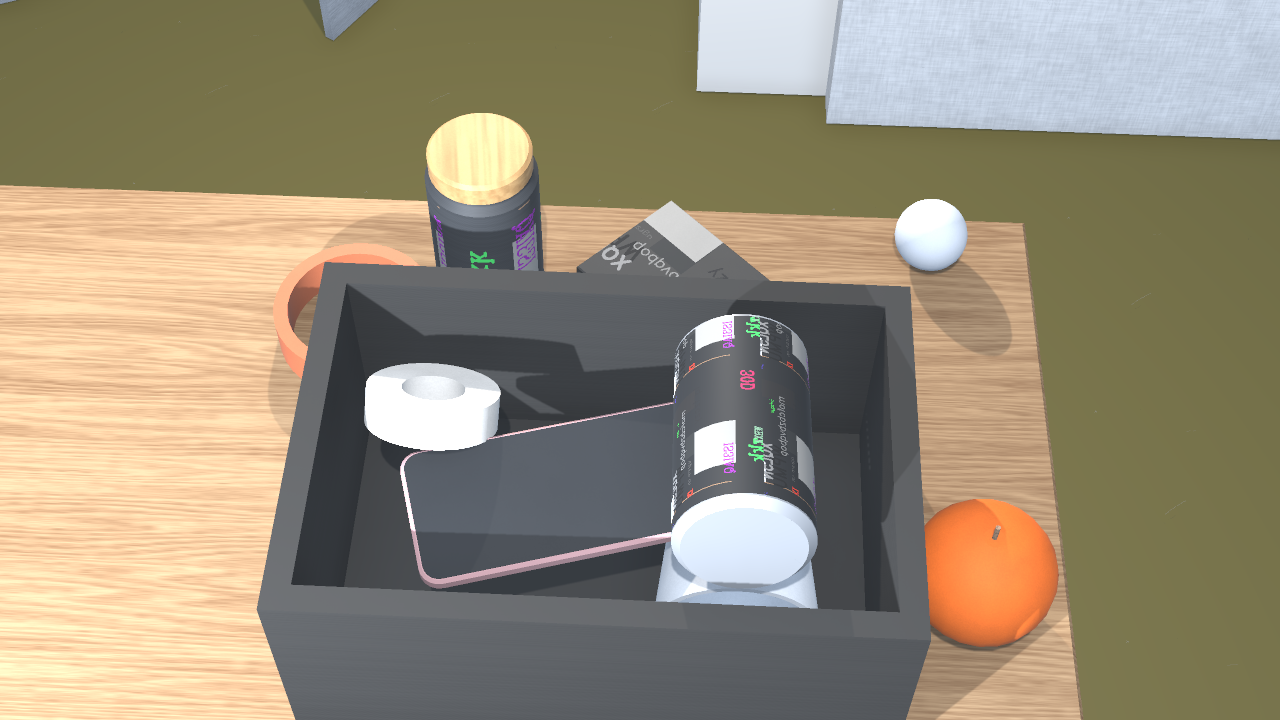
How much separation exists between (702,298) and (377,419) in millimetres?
174

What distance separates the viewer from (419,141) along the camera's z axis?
2376 millimetres

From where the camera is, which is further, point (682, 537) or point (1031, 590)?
point (1031, 590)

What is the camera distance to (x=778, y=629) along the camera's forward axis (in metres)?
0.77

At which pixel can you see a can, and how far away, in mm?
(742,453), 778 mm

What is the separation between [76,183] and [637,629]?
1757 millimetres

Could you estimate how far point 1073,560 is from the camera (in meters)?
2.00

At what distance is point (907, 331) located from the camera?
872 millimetres

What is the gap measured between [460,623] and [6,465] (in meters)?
0.33

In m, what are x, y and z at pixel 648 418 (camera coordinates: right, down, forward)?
(0.004, 0.029, 0.872)

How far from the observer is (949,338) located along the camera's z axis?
1020mm

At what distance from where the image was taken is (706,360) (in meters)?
0.83

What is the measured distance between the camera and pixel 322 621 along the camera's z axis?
2.569 feet

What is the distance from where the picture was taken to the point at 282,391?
992 millimetres

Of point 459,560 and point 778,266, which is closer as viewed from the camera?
point 459,560

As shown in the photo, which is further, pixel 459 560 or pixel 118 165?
pixel 118 165

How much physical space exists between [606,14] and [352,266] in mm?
1699

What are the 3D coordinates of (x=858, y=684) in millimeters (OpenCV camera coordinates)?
(102, 151, 810)
